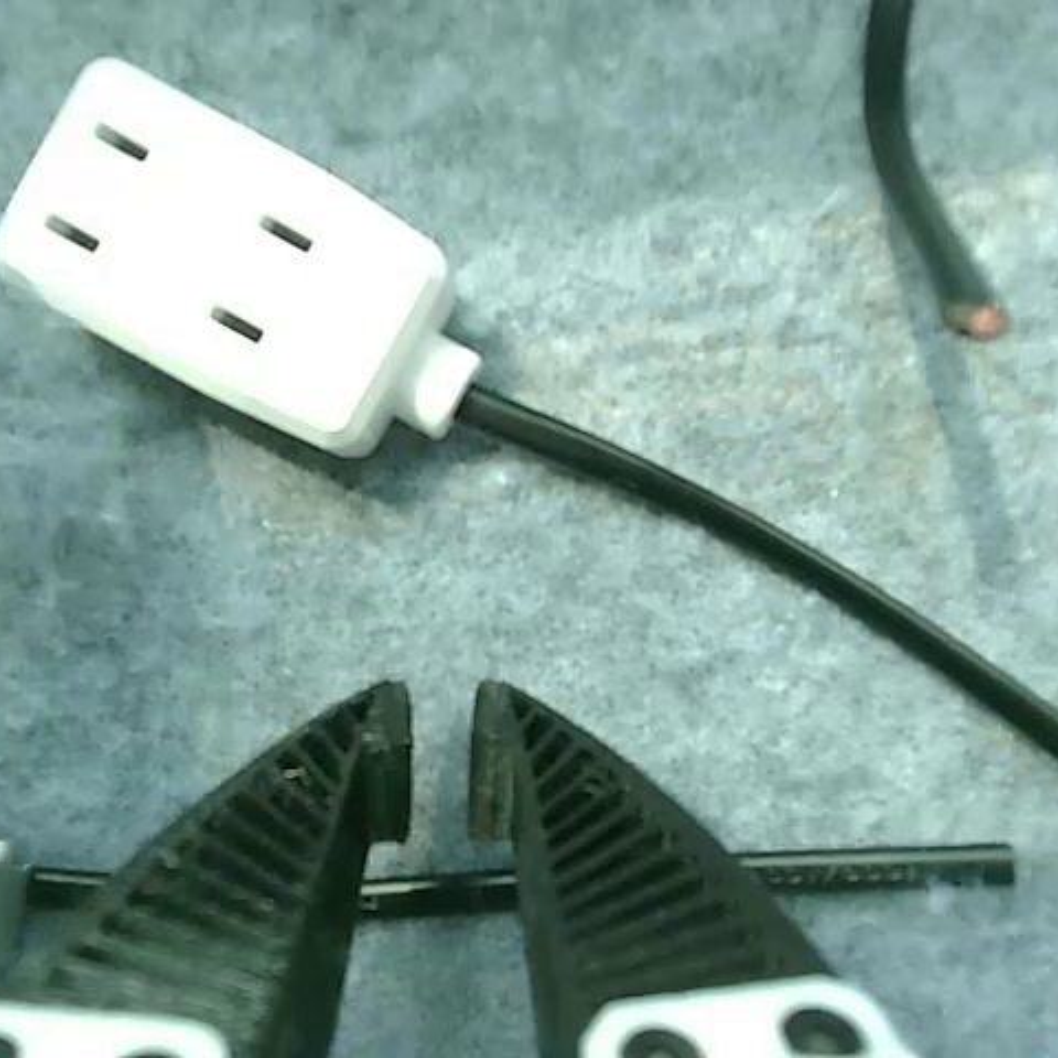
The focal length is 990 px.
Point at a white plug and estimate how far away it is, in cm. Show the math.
Position in the image: (190, 241)
Edge pixels: (36, 157), (464, 390)
Apparent size = √((464 - 36)² + (390 - 157)²) = 487 px
Physical size ≈ 5.7 cm
Distance from the camera = focal length × physical size / apparent size = 990 × 5.7 / 487 = 11.6 cm
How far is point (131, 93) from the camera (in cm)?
11.6
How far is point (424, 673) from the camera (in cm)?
13.2
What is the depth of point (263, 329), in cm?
11.5
